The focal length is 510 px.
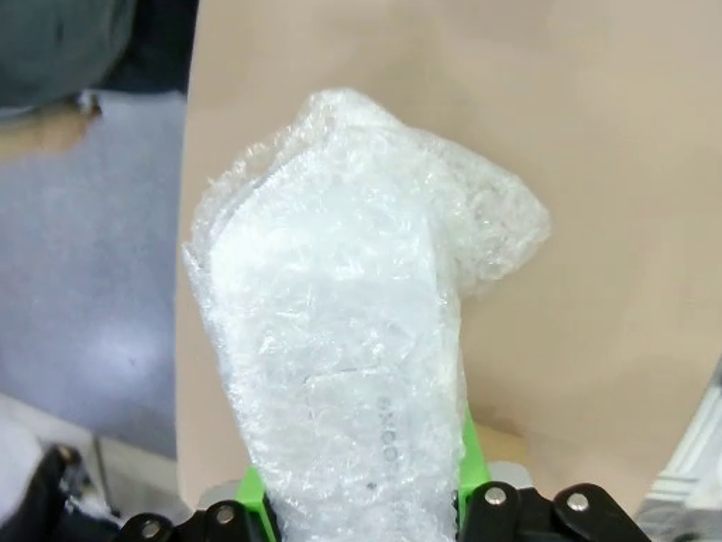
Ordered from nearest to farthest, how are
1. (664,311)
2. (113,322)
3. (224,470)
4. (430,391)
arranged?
(430,391), (664,311), (224,470), (113,322)

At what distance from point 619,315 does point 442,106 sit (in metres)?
0.267

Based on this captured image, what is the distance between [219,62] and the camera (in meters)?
0.441

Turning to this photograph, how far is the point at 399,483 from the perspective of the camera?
110 mm

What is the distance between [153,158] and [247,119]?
117.4 cm

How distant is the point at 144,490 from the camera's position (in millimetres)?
1998

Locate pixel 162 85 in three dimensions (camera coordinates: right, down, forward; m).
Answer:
(-0.299, -0.284, 0.704)

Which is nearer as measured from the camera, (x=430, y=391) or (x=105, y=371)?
(x=430, y=391)

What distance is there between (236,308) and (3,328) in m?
2.305

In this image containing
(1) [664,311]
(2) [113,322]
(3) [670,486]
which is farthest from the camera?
(2) [113,322]

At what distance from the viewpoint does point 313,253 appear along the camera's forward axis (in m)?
0.097

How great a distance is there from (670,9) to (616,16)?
5.7 cm

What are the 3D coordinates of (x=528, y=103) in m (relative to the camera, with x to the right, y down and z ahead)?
(0.145, -0.147, 0.417)

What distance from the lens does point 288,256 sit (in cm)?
9.7

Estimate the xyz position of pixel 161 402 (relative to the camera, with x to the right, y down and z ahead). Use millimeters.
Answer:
(-756, 493, 1793)

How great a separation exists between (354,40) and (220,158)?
0.168m

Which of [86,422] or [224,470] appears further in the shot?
[86,422]

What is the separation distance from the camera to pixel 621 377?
19.19 inches

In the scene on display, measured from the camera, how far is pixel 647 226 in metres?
0.434

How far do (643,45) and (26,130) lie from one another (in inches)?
27.36

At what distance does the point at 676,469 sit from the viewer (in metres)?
0.666

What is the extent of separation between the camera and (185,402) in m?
0.581
